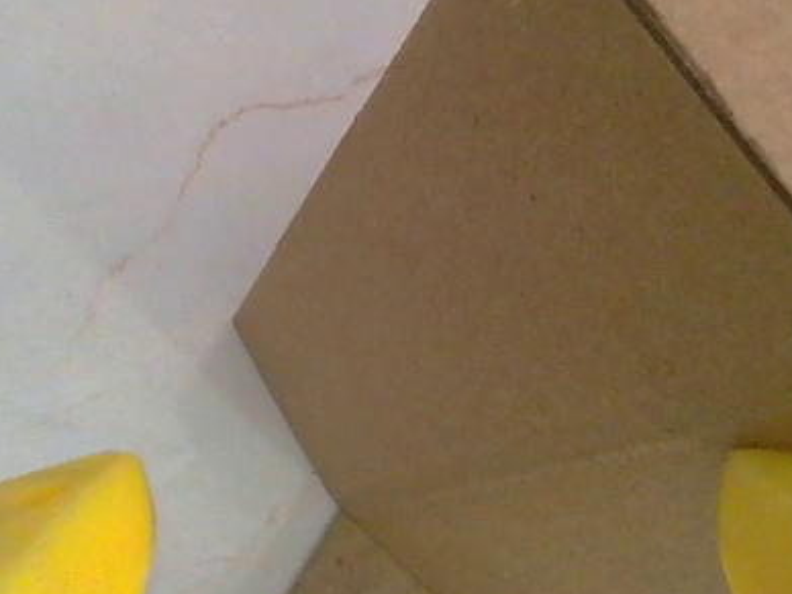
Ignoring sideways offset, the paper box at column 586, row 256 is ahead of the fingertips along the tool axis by 1.4 centimetres.
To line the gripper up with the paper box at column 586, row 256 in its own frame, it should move 1.8 centimetres right and 2.4 centimetres up.
